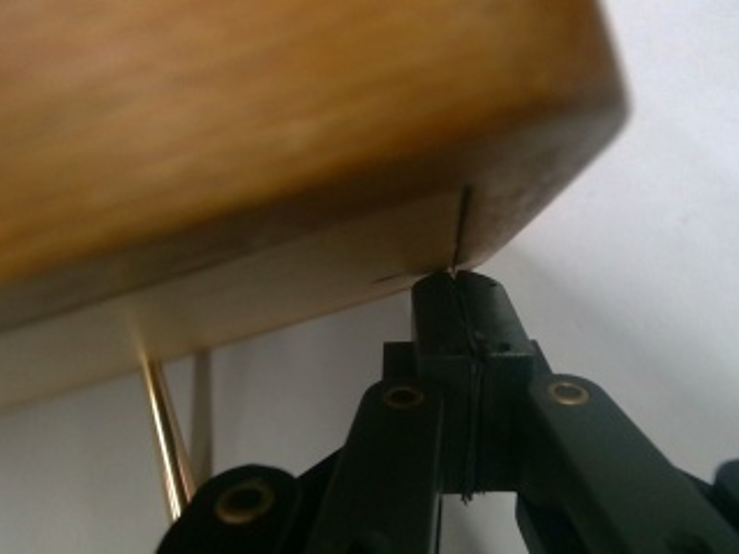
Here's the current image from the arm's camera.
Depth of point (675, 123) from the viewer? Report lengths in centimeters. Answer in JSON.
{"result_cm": 14.7}
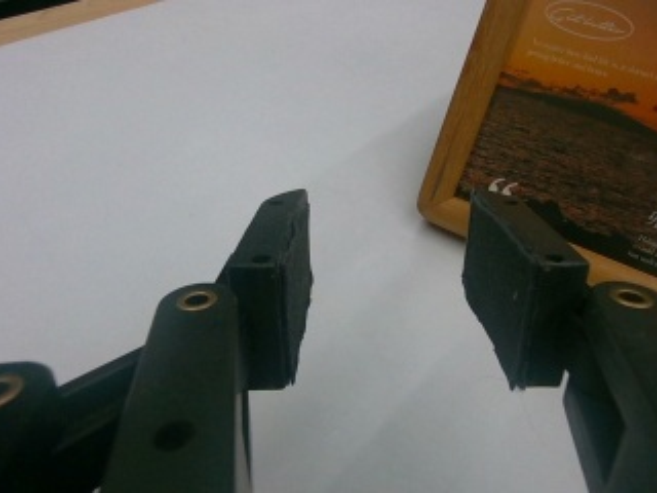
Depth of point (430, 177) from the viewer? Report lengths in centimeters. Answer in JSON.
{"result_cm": 19.5}
